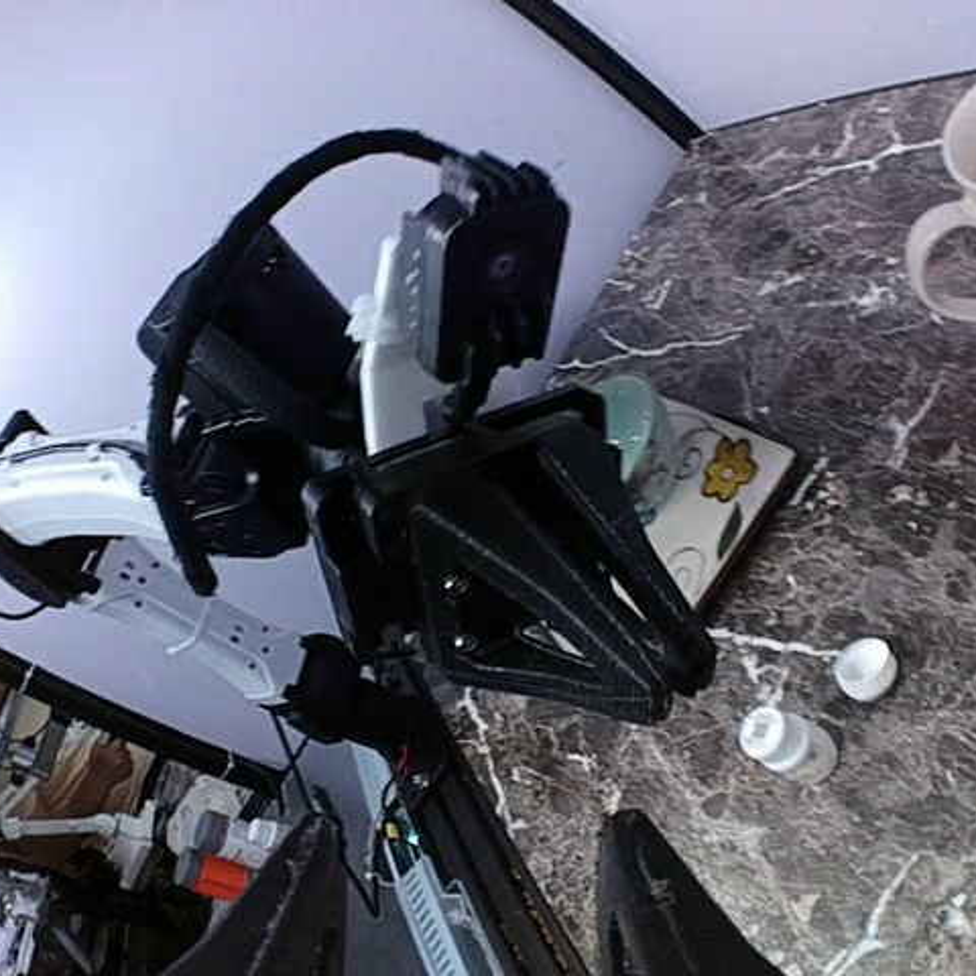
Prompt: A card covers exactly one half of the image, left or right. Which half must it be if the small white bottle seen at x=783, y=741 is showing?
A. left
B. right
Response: A. left

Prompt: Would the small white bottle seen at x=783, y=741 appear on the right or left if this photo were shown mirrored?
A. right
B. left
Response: B. left

